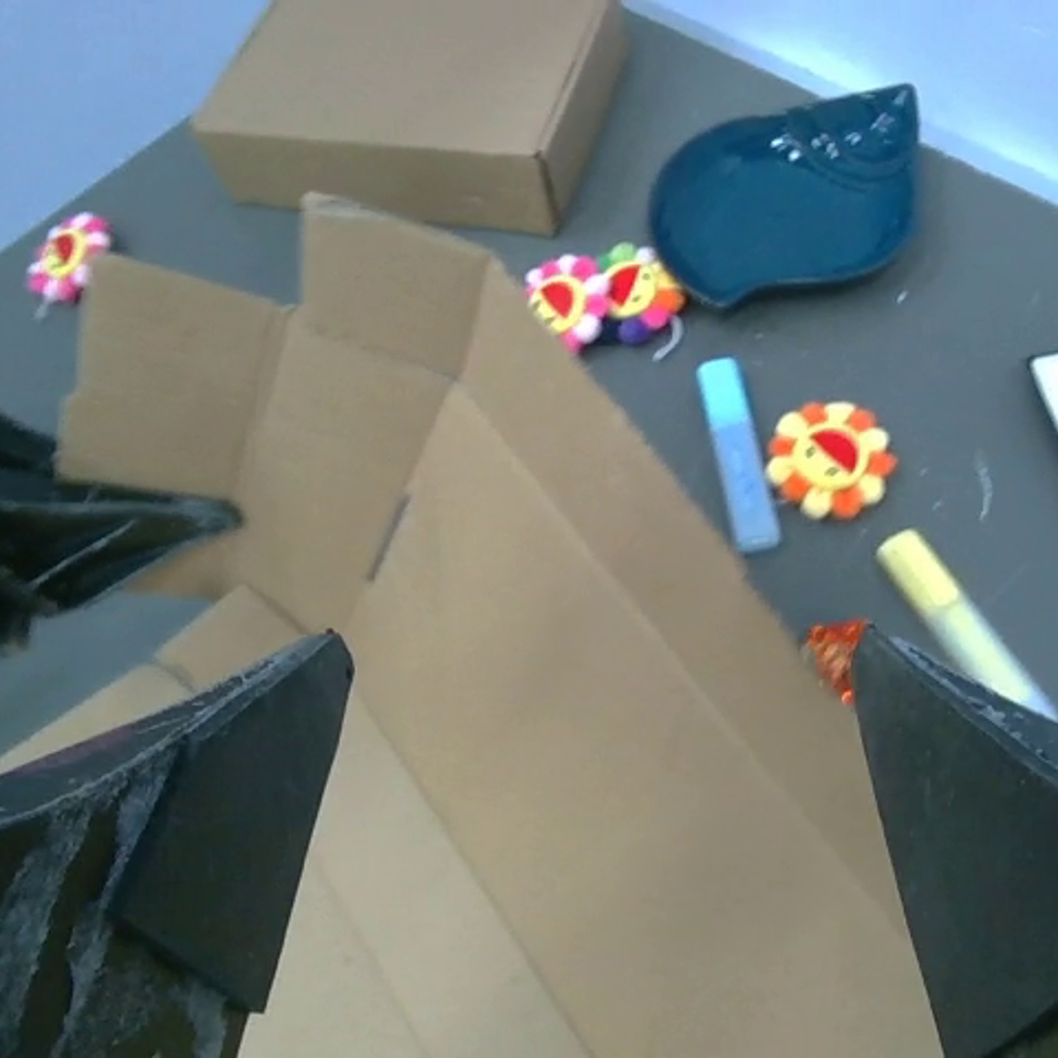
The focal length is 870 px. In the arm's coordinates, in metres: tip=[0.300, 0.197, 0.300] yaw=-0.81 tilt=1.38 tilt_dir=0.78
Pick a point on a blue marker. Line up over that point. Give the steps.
Blue marker: pixel (721, 384)
Going straight down, the gripper lands at: (669, 877)
Error right in the picture ~ 0.039 m
Error up in the picture ~ 0.258 m
Picture right, in the arm's axes = (cos(yaw), sin(yaw)) = (cos(-0.81), sin(-0.81)) = (0.689, -0.724)
Picture up, in the arm's axes = (-sin(yaw), cos(yaw)) = (0.724, 0.689)
Move = error right * picture right + error up * picture up = 0.039 * (0.689, -0.724) + 0.258 * (0.724, 0.689) = (0.214, 0.150) m
Target = tip + move = (0.300, 0.197) + (0.214, 0.150) = (0.514, 0.347) m
Distance to move = sqrt(0.214**2 + 0.150**2) = 0.261 m
Lined up already (within 0.02 m)? 0.261 >= 0.02, so no
